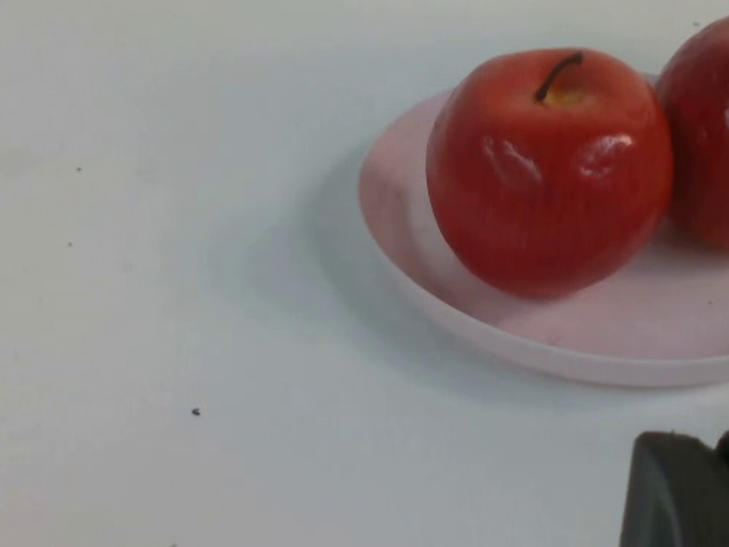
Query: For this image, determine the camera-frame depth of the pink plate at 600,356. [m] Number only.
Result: 0.274
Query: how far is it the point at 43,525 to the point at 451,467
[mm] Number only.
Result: 117
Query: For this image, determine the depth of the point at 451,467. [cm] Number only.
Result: 26.2
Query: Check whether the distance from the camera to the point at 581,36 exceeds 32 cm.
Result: Yep.
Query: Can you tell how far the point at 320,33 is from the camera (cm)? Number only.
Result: 48.1
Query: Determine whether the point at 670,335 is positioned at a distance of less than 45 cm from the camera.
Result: Yep.
